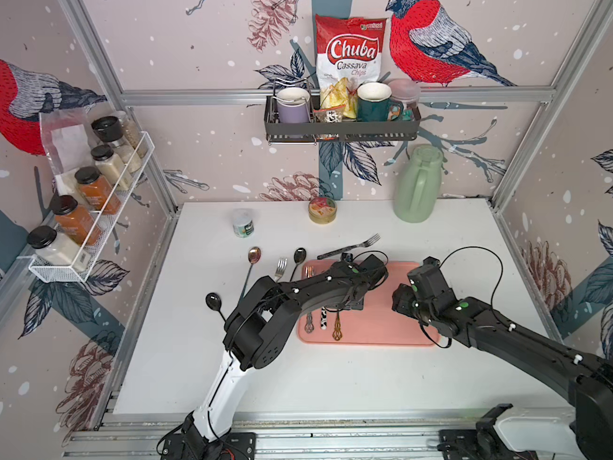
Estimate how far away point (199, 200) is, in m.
1.256
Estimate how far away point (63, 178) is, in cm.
68.9
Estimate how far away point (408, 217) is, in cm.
119.9
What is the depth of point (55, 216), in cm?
65.5
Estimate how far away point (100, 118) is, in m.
0.816
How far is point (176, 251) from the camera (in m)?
1.121
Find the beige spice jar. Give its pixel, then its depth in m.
(108, 165), 0.770 m
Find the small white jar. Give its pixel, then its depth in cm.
(242, 219), 111.1 cm
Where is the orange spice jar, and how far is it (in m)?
(80, 225), 0.675 m
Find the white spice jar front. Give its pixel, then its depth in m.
(51, 246), 0.609 m
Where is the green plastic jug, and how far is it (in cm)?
(415, 194), 103.1 cm
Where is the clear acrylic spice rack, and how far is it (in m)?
(65, 255), 0.630 m
